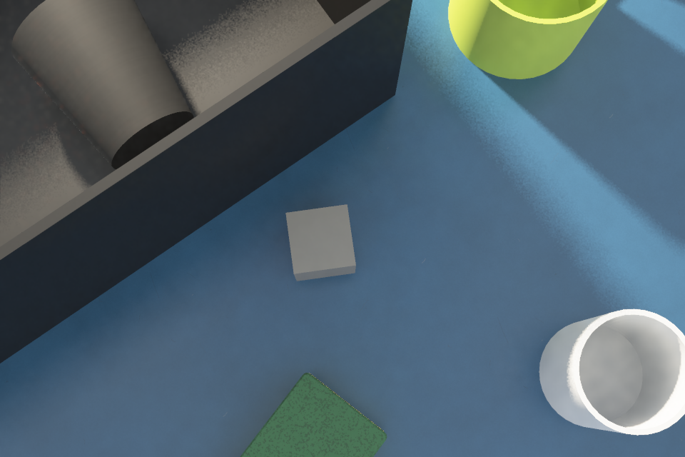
Looking through the camera, point (x=153, y=74) is about 0.536 m away.
The actual distance between the cube at (x=321, y=243) and point (x=51, y=6) is close to 0.209 m.
The estimated depth of the cube at (x=321, y=243) from the camera is 0.549 m.
